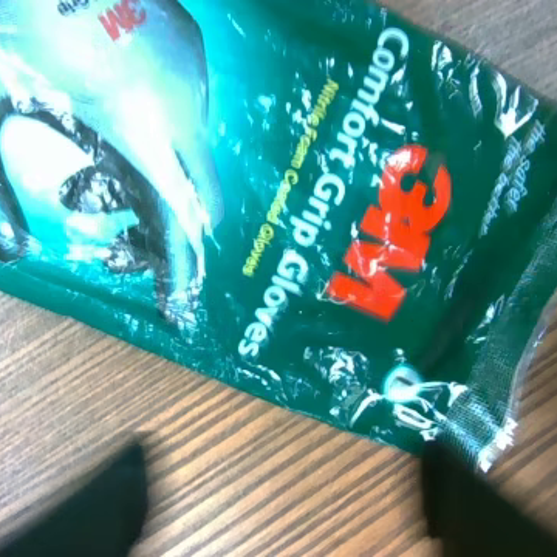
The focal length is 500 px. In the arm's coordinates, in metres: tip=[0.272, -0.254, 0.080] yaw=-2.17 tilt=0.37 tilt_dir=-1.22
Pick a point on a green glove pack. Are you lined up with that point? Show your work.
Green glove pack: at (249, 177)
Spot straight below the gripper: (233, 330)
Offset right in the picture ≈ 0.002 m
Offset up in the picture ≈ 0.055 m
Picture right, in the arm's axes = (cos(yaw), sin(yaw)) = (cos(-2.17), sin(-2.17)) = (-0.564, -0.826)
Picture up, in the arm's axes = (-sin(yaw), cos(yaw)) = (0.826, -0.564)
Move = offset right · picture right + offset up · picture up = 0.002 · (-0.564, -0.826) + 0.055 · (0.826, -0.564) = (0.044, -0.033) m
Goal = tip + move = (0.272, -0.254) + (0.044, -0.033) = (0.316, -0.287) m
Distance to move = √(0.044² + (-0.033)²) = 0.055 m
Lined up (within 0.02 m)? 0.055 ≥ 0.02, so no
